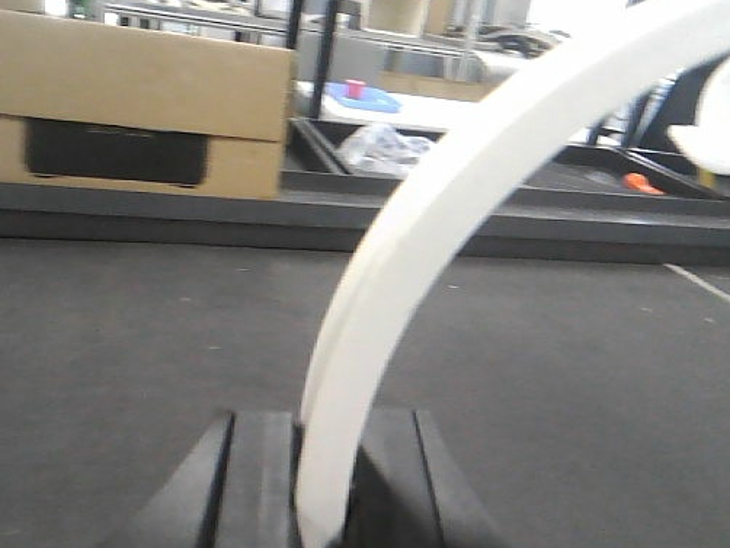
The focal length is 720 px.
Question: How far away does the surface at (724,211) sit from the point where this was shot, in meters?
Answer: 1.569 meters.

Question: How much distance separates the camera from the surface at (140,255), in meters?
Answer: 0.944 meters.

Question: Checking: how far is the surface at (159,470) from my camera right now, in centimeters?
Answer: 58.8 centimeters.

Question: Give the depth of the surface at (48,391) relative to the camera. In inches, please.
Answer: 25.7 inches.

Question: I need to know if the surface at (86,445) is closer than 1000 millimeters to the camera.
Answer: Yes.

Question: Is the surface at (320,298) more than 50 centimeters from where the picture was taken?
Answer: Yes.

